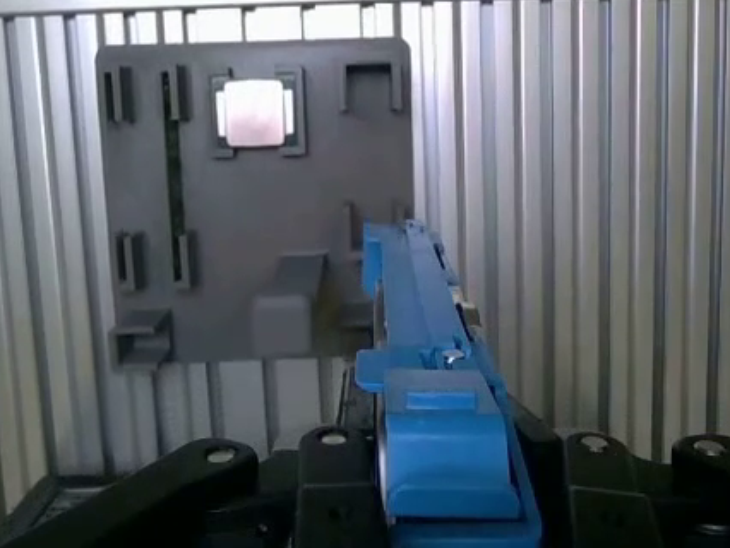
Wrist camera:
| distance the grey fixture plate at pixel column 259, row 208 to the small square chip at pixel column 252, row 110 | 66 millimeters |
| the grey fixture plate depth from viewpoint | 456 millimeters |
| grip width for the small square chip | 50 millimeters |
